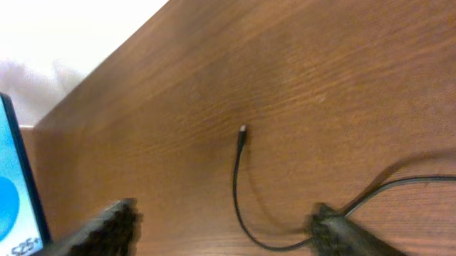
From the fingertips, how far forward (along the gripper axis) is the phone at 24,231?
Approximately 0.049 metres
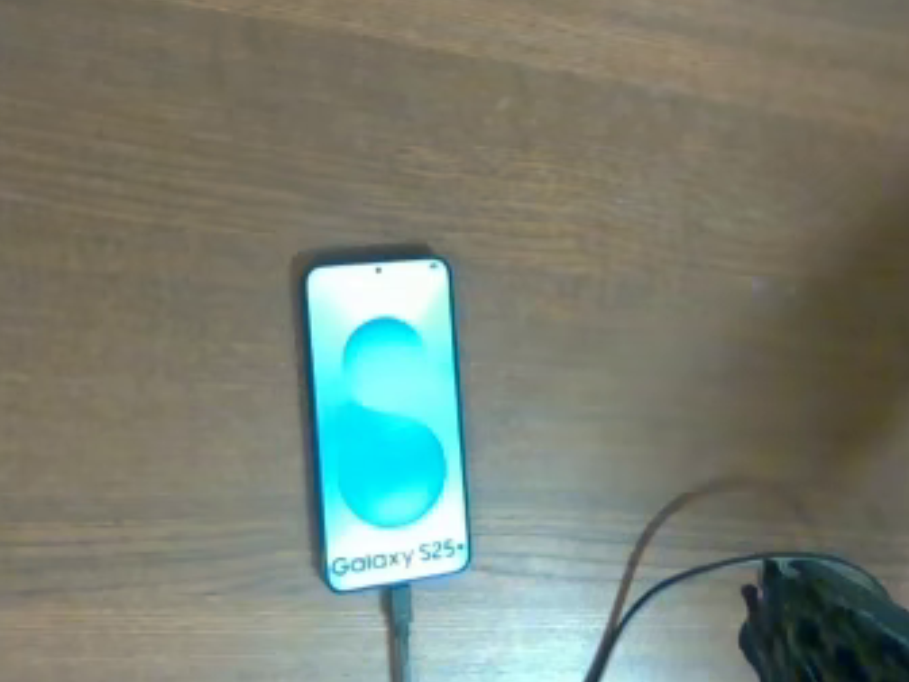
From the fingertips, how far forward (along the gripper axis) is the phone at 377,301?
Approximately 0.311 metres
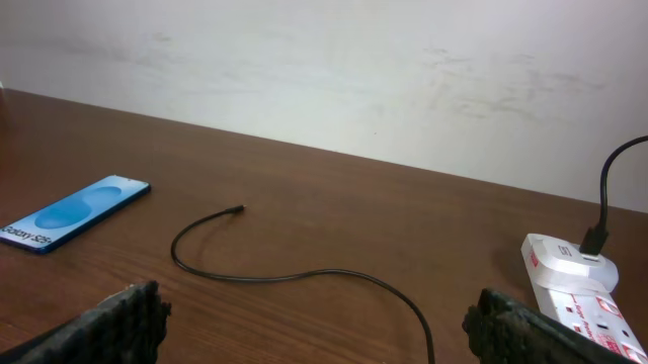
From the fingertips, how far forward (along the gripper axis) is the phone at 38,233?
Approximately 0.237 metres
